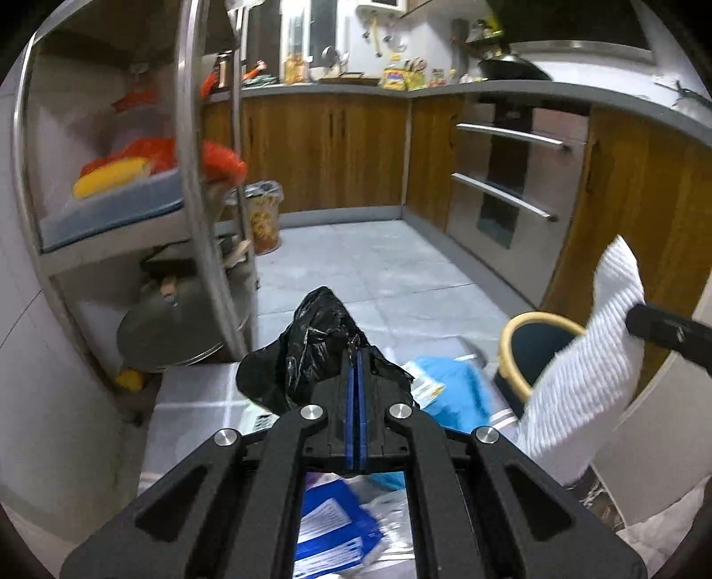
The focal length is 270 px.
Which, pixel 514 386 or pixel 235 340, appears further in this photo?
pixel 235 340

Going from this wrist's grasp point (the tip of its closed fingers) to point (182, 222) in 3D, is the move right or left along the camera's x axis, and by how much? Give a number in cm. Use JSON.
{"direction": "left", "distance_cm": 21.8}

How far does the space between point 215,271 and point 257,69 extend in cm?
194.1

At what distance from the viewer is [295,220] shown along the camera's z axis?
4.827 feet

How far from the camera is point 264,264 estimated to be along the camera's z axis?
1151 mm

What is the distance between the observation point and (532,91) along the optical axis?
503 mm

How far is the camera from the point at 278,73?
1.448m

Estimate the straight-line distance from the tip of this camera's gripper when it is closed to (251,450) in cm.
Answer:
7.1

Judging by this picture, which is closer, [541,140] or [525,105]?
[541,140]

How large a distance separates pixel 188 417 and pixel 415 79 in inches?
78.99

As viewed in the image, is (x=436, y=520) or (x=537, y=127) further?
(x=537, y=127)

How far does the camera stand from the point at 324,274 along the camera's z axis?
1084 millimetres

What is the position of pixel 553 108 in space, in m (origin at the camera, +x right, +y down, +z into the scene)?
(0.568, -0.519, 0.484)

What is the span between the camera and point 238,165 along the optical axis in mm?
486

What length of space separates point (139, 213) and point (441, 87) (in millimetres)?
1223

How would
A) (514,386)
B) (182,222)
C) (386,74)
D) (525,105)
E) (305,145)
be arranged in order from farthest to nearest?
(386,74) > (305,145) > (525,105) > (514,386) > (182,222)

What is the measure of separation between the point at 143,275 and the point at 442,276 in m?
1.126

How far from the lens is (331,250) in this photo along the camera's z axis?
1.266 meters

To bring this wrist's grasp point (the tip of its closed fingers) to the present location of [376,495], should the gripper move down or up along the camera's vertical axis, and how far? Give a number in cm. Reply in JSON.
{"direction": "down", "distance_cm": 19.1}

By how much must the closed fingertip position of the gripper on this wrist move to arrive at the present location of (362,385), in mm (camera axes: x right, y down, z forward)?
(4, -2, -38)

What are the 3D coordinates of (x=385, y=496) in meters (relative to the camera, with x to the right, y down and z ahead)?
(0.031, 0.194, 0.206)

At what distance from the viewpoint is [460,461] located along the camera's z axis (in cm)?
6.2

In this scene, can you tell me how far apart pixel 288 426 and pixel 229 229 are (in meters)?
1.498

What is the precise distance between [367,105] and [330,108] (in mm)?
196

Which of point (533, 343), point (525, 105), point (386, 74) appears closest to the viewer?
point (533, 343)

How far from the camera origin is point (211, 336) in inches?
17.64

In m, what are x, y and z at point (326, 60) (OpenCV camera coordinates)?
(-0.187, -1.647, 1.425)
